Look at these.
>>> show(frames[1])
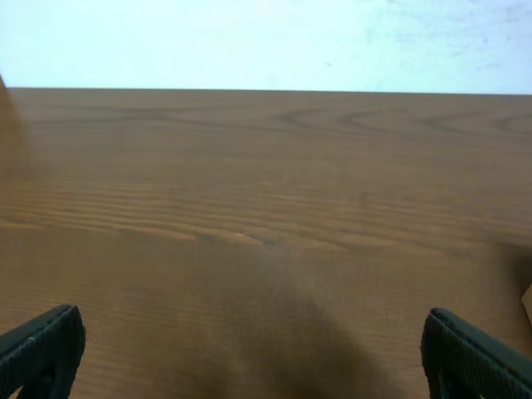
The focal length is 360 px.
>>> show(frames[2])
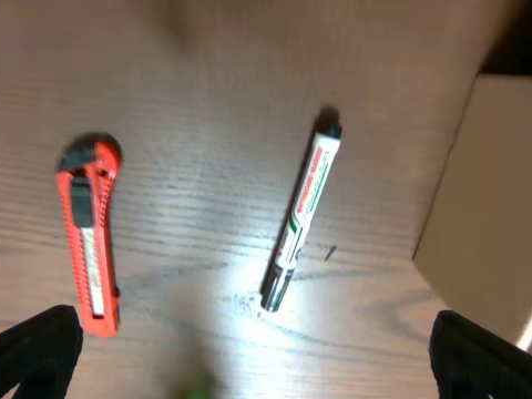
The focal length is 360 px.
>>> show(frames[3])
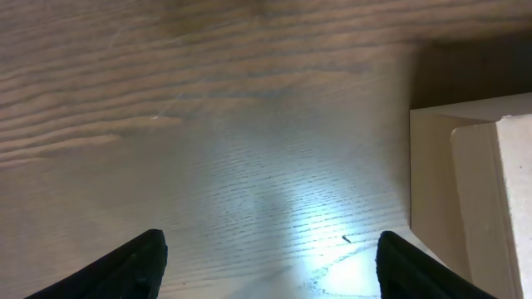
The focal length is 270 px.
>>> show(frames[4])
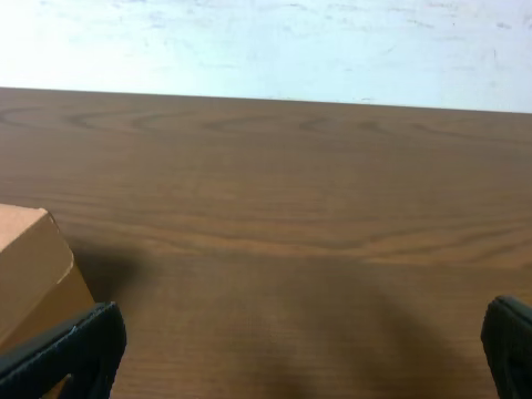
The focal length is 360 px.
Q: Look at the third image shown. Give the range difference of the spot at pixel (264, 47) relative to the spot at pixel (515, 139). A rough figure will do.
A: ~76 millimetres
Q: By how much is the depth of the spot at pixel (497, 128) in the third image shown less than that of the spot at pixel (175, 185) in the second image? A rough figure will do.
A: 70 millimetres
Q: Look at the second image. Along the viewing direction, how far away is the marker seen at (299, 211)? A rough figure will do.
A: ~232 millimetres
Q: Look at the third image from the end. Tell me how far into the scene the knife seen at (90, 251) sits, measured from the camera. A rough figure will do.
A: ~233 millimetres
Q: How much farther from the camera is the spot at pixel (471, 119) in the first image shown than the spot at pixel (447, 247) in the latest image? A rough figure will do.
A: 189 millimetres
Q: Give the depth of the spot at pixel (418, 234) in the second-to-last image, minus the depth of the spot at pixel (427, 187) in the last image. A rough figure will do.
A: -118 millimetres
